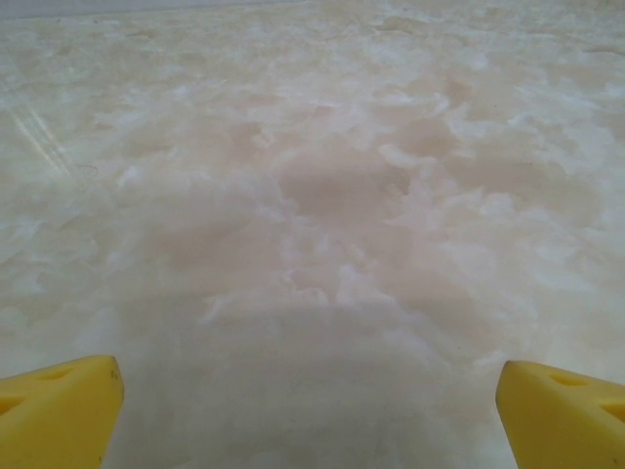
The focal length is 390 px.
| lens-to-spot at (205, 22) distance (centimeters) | 33 |
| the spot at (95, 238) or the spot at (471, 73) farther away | spot at (471, 73) |
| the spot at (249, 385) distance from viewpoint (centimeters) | 15 |
